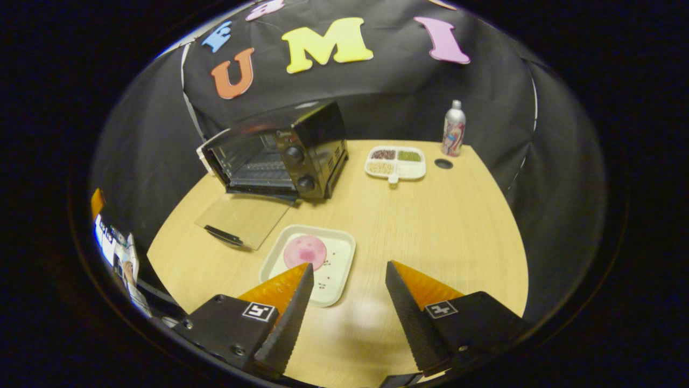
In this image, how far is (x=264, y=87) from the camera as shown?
54.6 cm

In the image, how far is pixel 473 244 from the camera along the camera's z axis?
23.0 cm

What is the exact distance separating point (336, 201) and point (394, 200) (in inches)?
4.94

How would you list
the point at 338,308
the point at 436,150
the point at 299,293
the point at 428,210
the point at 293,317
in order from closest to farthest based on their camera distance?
the point at 293,317, the point at 299,293, the point at 338,308, the point at 428,210, the point at 436,150

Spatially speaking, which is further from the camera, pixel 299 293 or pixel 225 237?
pixel 225 237

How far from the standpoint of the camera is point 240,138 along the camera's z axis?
0.971 ft

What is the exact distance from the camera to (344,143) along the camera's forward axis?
0.47 m

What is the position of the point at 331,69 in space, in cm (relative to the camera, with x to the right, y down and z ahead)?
(-5.4, -54.7, 46.9)

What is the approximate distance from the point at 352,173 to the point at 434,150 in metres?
0.28

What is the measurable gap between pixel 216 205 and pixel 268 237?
0.986ft

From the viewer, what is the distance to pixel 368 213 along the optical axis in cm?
33.3

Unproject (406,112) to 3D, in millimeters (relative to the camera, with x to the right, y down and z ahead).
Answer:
(224, -359, 540)

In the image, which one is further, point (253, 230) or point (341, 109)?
point (341, 109)

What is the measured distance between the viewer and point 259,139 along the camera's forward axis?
22.15 inches

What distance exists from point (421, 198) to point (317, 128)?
0.879 feet

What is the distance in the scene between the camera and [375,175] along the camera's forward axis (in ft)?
1.38

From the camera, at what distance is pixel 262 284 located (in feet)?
0.32

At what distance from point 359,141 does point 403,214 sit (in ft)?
1.29

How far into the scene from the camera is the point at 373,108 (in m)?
0.56

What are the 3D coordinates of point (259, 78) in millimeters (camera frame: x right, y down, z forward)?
(-386, -605, 509)

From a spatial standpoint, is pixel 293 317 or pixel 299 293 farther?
pixel 299 293

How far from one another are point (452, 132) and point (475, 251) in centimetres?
36.3

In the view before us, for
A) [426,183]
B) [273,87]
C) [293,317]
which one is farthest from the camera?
[273,87]
